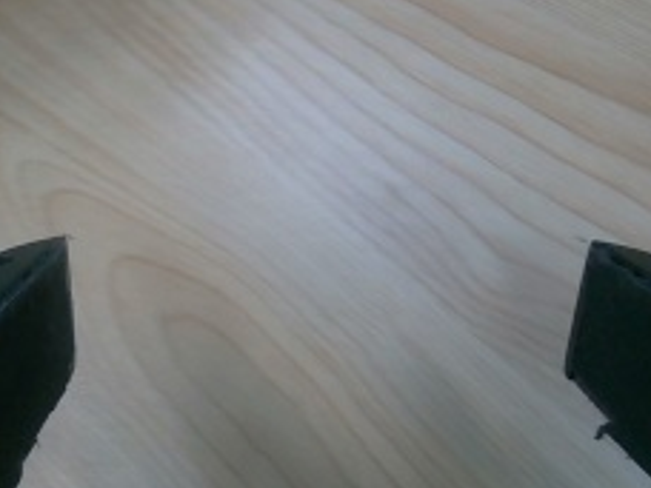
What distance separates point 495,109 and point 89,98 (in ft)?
0.37

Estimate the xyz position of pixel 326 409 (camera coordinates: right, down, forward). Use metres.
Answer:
(0.000, 0.035, 0.131)

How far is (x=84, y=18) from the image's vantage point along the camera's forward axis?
189 millimetres

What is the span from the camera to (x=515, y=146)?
159 millimetres

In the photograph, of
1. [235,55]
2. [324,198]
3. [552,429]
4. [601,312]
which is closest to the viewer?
[601,312]

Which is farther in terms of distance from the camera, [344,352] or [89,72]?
[89,72]

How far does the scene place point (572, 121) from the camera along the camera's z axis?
6.38 inches

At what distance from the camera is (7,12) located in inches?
7.60

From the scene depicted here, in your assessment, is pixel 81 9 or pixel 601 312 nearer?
pixel 601 312

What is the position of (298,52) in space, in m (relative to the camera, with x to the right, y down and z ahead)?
(-0.008, -0.055, 0.178)

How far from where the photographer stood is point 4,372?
7.1 cm

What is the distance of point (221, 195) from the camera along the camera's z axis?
0.514 ft

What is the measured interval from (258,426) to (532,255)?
0.07 meters

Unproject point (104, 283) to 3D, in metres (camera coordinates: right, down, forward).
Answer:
(-0.054, 0.010, 0.147)

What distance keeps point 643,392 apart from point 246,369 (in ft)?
0.26

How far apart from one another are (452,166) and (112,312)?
0.295ft

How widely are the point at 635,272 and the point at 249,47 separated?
0.422ft

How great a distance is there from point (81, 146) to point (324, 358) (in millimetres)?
90

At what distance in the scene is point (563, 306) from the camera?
0.14 m

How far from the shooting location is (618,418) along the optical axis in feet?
0.29

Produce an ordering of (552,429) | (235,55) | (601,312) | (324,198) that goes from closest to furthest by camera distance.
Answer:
1. (601,312)
2. (552,429)
3. (324,198)
4. (235,55)

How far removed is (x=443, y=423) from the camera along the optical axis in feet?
0.42

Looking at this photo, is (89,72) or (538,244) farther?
(89,72)
